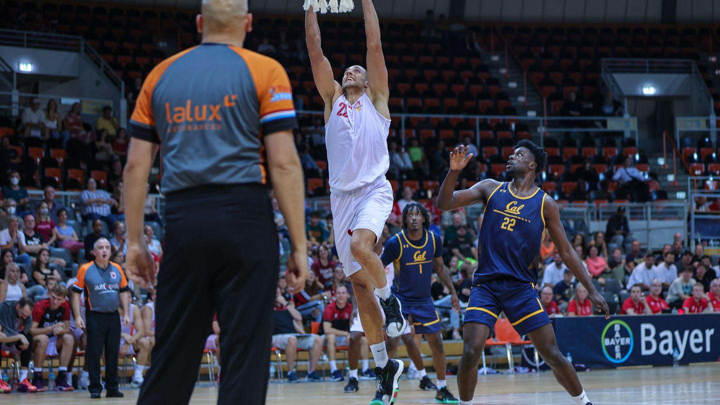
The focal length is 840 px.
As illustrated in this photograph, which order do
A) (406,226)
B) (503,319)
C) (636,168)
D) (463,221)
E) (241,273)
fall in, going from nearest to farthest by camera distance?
(241,273)
(406,226)
(503,319)
(463,221)
(636,168)

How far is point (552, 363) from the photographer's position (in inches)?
272

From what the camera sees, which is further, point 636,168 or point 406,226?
point 636,168

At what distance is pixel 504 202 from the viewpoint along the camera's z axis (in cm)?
741

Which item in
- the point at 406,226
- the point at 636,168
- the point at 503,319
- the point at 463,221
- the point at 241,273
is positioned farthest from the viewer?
the point at 636,168

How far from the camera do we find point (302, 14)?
31125 mm

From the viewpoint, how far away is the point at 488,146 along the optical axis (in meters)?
24.5

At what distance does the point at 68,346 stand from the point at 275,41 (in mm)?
17099

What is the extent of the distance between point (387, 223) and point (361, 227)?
1205 centimetres

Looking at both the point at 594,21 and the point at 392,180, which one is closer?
the point at 392,180

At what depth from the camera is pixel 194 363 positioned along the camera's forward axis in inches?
144

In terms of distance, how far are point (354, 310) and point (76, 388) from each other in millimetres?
4702

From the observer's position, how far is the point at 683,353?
16.8 meters

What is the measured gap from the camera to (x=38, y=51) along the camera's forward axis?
22.8 metres

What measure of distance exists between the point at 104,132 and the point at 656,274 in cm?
1281

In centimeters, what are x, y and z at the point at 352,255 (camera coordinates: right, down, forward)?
(-6, 45, 710)

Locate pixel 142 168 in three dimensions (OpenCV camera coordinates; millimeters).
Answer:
(-962, -152, 3729)

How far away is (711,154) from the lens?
83.7 feet

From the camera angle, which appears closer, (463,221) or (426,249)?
(426,249)

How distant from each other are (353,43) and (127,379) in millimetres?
17017

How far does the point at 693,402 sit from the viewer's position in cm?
889

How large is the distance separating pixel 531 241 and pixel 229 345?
165 inches

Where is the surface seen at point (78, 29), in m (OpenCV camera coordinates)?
(-8.52, -5.22, 25.45)
